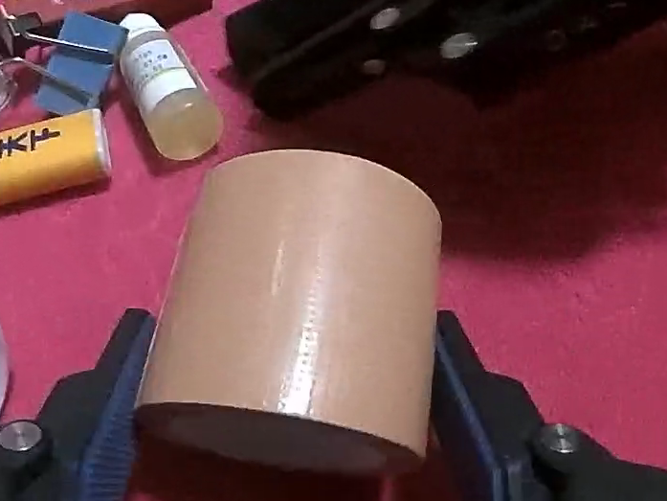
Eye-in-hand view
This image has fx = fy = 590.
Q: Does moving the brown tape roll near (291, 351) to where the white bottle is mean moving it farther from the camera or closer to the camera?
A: farther
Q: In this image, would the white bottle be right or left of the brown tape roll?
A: left
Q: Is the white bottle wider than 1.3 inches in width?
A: No
